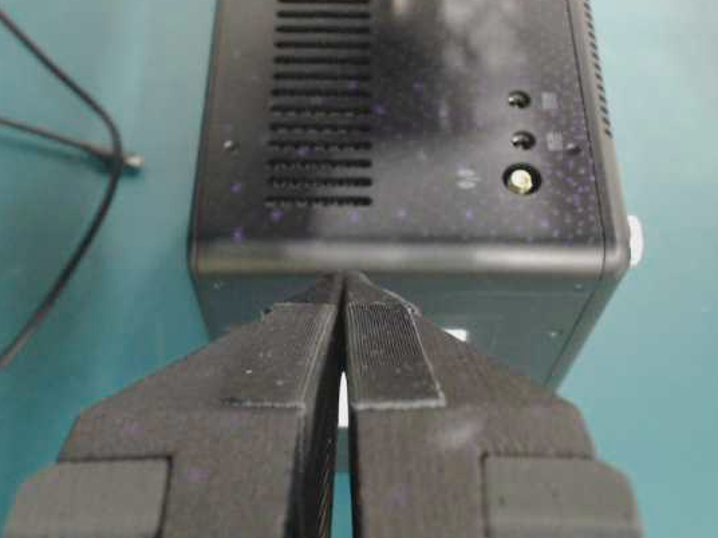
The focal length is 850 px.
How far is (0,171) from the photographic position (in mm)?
466

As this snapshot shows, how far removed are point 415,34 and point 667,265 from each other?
247 millimetres

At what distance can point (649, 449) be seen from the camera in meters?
0.398

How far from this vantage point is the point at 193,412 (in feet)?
0.287

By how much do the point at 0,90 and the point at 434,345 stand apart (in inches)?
17.85

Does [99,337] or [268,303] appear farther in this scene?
[99,337]

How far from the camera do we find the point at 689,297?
1.440 ft

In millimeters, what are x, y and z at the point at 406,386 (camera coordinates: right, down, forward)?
(5, 13, 95)

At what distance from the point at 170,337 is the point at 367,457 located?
0.351 meters

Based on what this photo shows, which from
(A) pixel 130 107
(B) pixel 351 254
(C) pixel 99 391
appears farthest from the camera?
(A) pixel 130 107

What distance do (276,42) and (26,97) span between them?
0.290 m

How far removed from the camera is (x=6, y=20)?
0.517 metres

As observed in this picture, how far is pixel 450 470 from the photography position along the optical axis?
3.15 inches

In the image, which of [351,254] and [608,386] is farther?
[608,386]

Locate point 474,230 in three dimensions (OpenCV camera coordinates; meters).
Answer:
(0.031, -0.010, 0.228)

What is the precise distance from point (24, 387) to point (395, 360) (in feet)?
1.128

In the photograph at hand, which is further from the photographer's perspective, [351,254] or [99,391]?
[99,391]

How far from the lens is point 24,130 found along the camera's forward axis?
478 millimetres

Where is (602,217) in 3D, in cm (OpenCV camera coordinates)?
(6.6, -1.4, 23.1)

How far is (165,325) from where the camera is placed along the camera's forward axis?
42.2 centimetres

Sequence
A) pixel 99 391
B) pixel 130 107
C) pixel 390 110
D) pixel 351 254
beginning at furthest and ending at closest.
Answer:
pixel 130 107, pixel 99 391, pixel 390 110, pixel 351 254

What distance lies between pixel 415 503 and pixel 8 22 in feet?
1.710

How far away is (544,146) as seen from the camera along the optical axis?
0.241 meters
